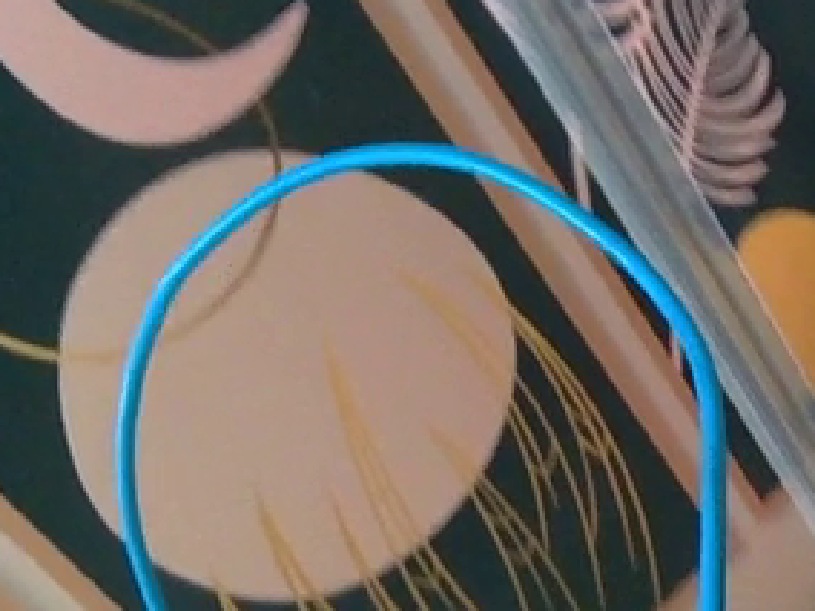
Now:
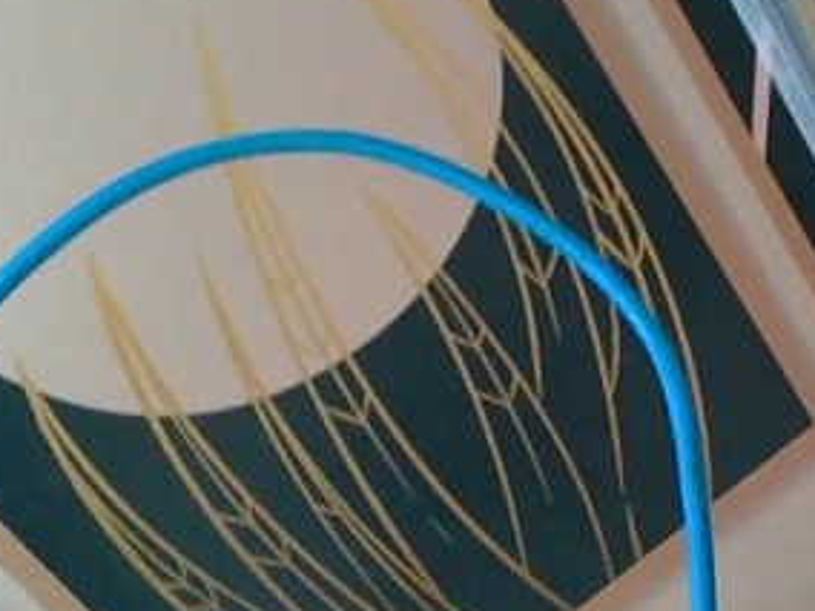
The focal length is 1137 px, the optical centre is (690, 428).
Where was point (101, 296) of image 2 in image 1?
[266, 523]
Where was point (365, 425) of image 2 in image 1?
[437, 587]
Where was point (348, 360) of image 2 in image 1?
[425, 544]
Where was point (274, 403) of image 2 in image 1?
[378, 580]
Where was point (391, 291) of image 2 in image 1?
[451, 493]
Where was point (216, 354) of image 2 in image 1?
[340, 552]
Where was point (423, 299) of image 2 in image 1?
[471, 497]
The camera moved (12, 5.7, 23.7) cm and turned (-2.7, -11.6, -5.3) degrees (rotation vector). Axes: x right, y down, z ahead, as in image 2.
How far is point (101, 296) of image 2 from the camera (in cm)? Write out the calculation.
Match in image 1: (266, 523)
Lens distortion: small
Without the rotation = (266, 523) rotated by (2.7, 11.6, 5.3) degrees = (509, 438)
Parallax in x = 509 - 101 = 408 px
Pixels from centre = 509 - 690 = -181 px
Depth = (focal length · move right - pixels from centre · move ahead) / parallax = (1137 · 12 - (-181) · 23.7) / 408 = (13644 - (-4289.7)) / 408 = 17933.7 / 408 = 44.0 cm
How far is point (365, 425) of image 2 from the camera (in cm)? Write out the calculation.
Match in image 1: (437, 587)
Lens distortion: small
Without the rotation = (437, 587) rotated by (2.7, 11.6, 5.3) degrees = (661, 517)
Parallax in x = 661 - 365 = 296 px
Pixels from centre = 661 - 690 = -29 px
Depth = (focal length · move right - pixels from centre · move ahead) / parallax = (1137 · 12 - (-29) · 23.7) / 296 = (13644 - (-687.3)) / 296 = 14331.3 / 296 = 48.4 cm
